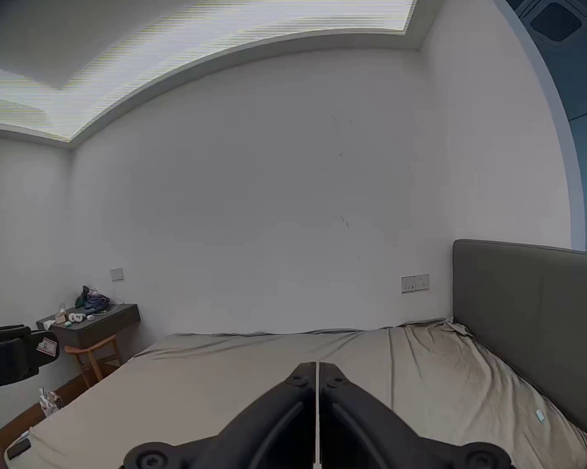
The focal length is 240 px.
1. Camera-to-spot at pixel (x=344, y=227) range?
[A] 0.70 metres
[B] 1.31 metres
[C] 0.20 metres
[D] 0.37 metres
B
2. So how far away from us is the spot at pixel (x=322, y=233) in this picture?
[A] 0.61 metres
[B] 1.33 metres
B
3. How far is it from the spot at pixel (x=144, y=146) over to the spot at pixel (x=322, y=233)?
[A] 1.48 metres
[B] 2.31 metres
A
